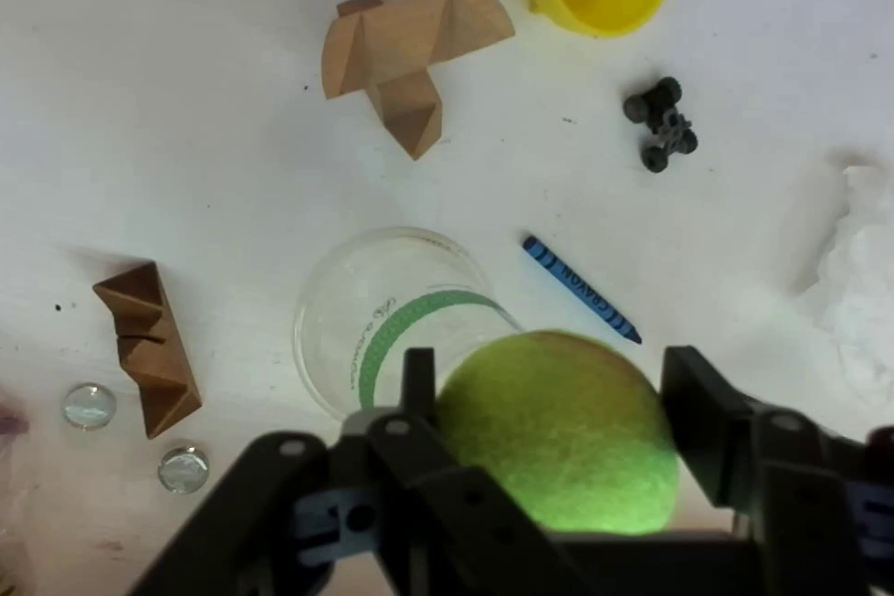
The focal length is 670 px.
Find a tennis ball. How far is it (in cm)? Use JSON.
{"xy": [550, 408], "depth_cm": 14.3}
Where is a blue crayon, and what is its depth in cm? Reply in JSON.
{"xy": [533, 245], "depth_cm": 30.8}
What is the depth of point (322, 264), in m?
0.284
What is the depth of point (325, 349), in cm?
28.5
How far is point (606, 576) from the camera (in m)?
0.088
